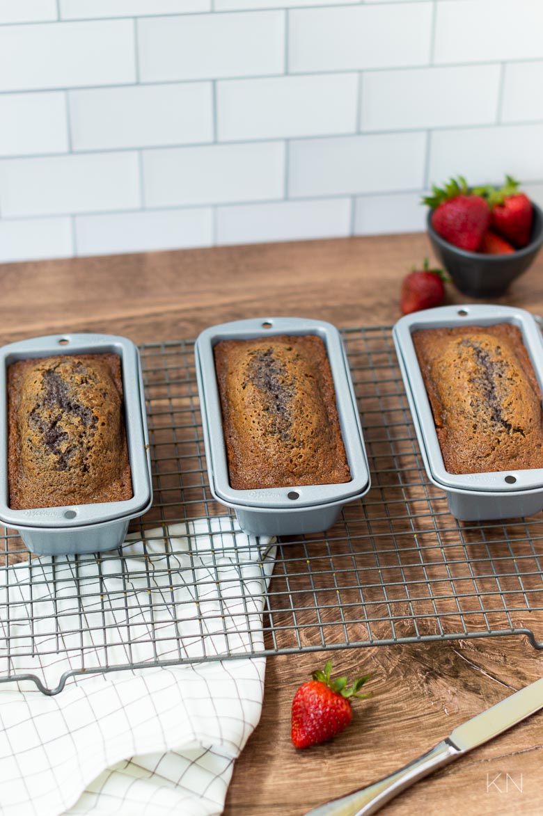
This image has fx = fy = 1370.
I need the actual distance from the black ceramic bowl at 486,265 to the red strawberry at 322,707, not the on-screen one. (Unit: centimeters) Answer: 34.2 centimeters
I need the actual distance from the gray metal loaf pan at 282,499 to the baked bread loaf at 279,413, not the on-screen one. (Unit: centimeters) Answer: 6.2 centimeters
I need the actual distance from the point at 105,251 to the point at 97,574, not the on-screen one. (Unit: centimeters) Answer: 29.1 centimeters
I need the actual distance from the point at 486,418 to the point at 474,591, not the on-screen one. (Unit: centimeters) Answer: 10.2 centimeters
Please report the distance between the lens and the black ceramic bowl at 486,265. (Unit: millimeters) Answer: 920 millimeters
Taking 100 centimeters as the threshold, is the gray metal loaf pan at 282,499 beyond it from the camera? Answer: no
